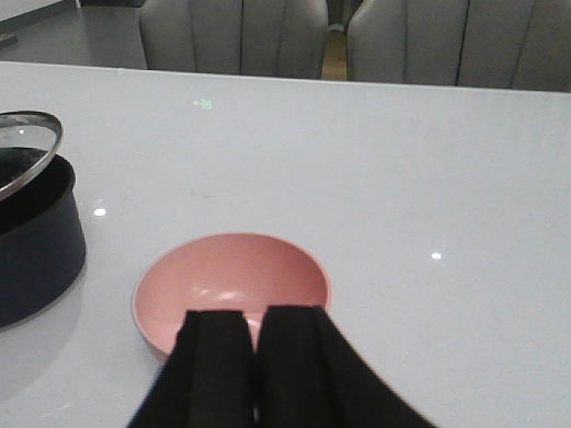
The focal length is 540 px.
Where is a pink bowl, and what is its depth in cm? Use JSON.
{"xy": [247, 272], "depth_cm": 42.3}
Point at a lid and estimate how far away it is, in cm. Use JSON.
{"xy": [15, 143], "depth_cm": 44.6}
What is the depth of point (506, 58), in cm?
112.8
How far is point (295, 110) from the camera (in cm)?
79.6
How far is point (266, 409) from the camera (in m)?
0.080
